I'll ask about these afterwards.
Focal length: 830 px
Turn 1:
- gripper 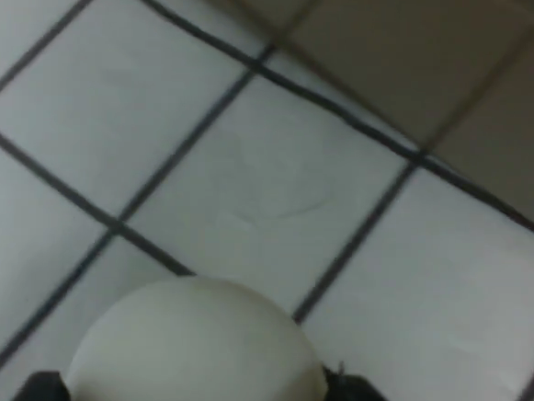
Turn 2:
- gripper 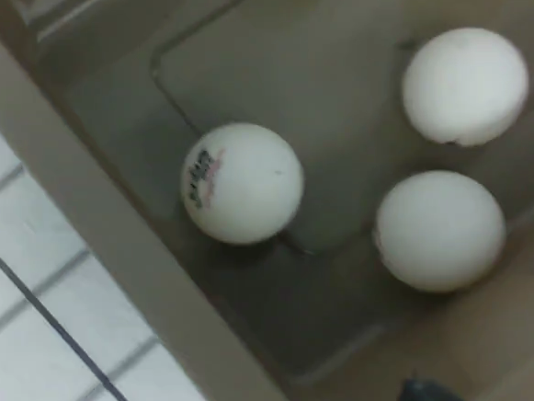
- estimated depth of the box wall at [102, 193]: 193 mm.
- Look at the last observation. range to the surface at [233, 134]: 262 mm.
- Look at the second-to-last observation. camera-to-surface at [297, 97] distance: 176 mm.
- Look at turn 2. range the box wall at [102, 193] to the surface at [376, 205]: 129 mm.
